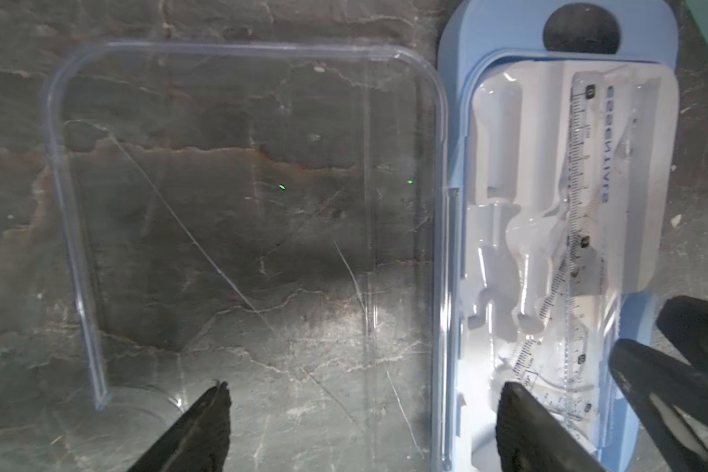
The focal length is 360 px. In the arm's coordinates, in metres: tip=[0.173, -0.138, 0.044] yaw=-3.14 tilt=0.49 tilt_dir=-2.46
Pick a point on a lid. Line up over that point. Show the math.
Lid: pixel (248, 167)
Going straight down, the gripper lands at: (325, 346)
Offset right in the image ~ -0.023 m
Offset up in the image ~ 0.058 m
Image right, in the arm's axes = (cos(yaw), sin(yaw)) = (cos(-3.14), sin(-3.14)) = (-1.000, -0.002)
Image up, in the arm's axes = (-sin(yaw), cos(yaw)) = (0.002, -1.000)
Move = offset right * image right + offset up * image up = -0.023 * (-1.000, -0.002) + 0.058 * (0.002, -1.000) = (0.023, -0.058) m
Target = tip + move = (0.173, -0.138) + (0.023, -0.058) = (0.196, -0.196) m
Length of the move = sqrt(0.023**2 + (-0.058)**2) = 0.062 m
Lined up already (within 0.02 m)? 0.062 >= 0.02, so no
